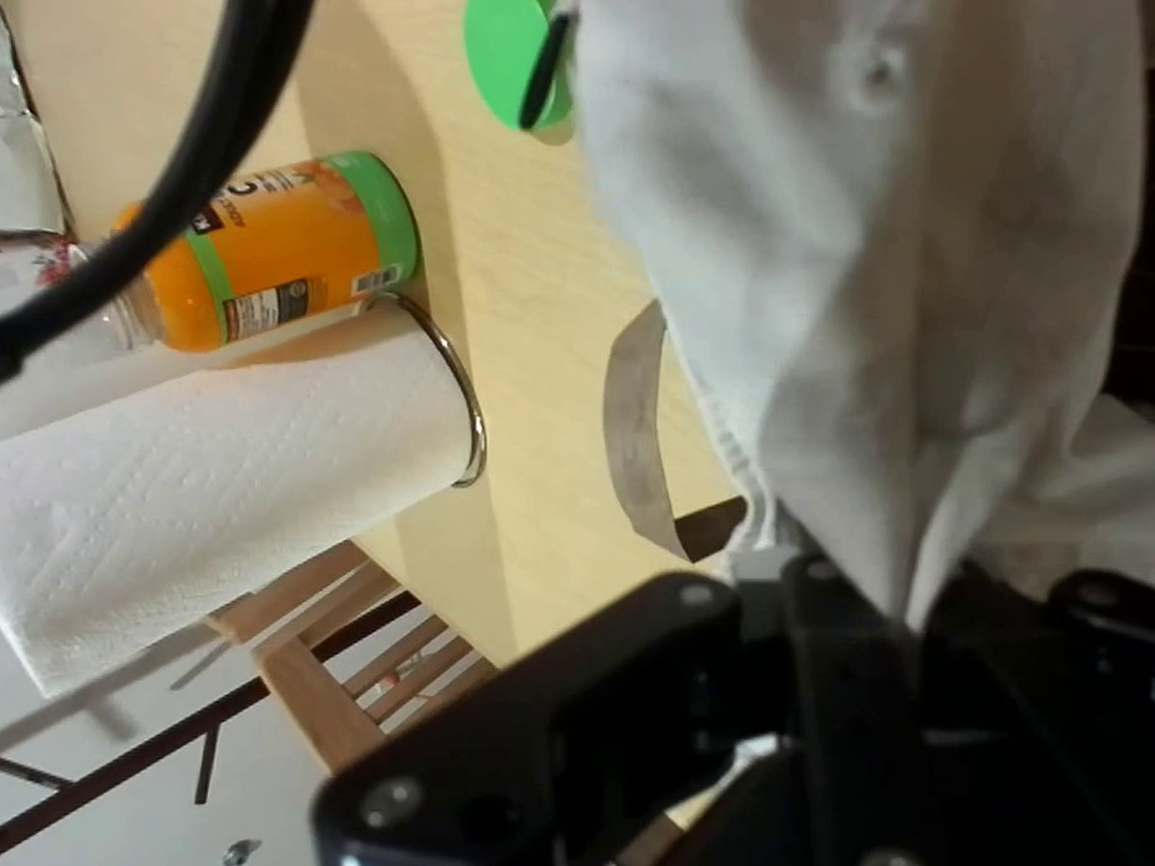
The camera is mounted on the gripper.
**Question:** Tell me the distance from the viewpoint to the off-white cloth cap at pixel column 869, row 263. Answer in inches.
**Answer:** 4.7 inches.

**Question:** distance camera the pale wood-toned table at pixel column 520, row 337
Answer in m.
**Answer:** 0.551 metres.

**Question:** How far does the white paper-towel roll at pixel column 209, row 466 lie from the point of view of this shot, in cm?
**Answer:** 51.5 centimetres.

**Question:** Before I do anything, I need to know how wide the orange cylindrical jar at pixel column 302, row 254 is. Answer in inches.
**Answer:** 3.3 inches.

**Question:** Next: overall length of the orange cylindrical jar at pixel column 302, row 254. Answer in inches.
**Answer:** 6.1 inches.

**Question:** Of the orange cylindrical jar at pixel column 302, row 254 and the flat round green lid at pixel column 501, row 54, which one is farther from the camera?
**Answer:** The orange cylindrical jar.

